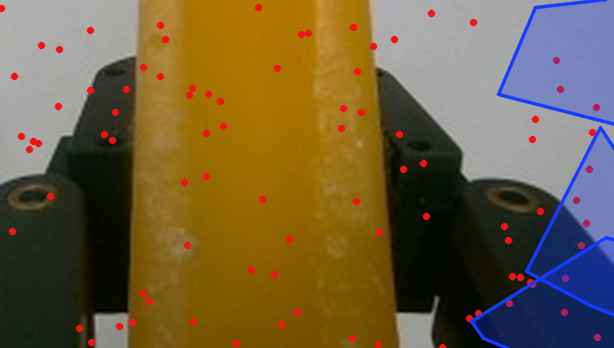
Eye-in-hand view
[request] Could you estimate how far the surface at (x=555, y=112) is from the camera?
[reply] Around 279 millimetres
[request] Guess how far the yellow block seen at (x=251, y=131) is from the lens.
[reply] Around 75 millimetres
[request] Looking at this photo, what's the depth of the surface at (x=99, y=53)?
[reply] Around 243 millimetres
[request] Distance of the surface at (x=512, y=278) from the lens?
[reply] Around 68 millimetres
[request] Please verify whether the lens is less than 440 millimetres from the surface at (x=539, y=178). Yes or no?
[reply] Yes
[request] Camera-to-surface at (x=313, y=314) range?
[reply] Around 72 millimetres
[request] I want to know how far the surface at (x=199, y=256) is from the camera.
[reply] Around 71 millimetres
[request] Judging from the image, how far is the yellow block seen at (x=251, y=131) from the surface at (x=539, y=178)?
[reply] Around 220 millimetres
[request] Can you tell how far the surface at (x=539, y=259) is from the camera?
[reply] Around 72 millimetres
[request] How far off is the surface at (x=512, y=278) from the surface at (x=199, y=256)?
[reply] Around 34 millimetres
